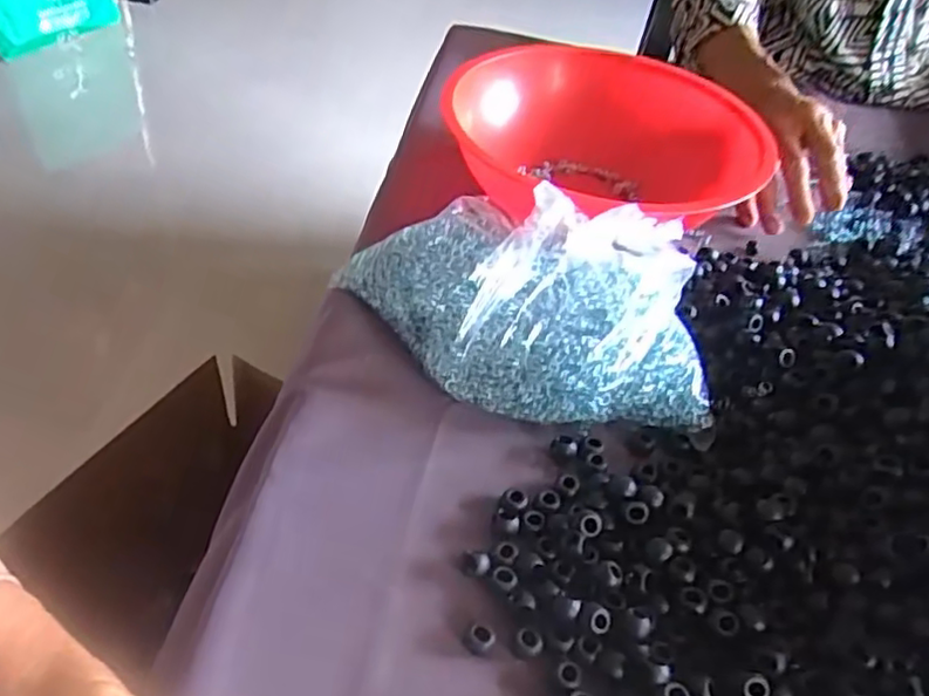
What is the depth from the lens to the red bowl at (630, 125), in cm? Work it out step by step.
Opposite edges: (446, 127), (774, 135)
Physical size across the line of sight ≈ 25.7 cm
Apparent size = √((774 − 446)² + (135 − 127)²) = 328 px
Focal length ≈ 710 px
Depth = focal length × physical size ÷ apparent size = 710 × 25.7 ÷ 328 = 55.6 cm
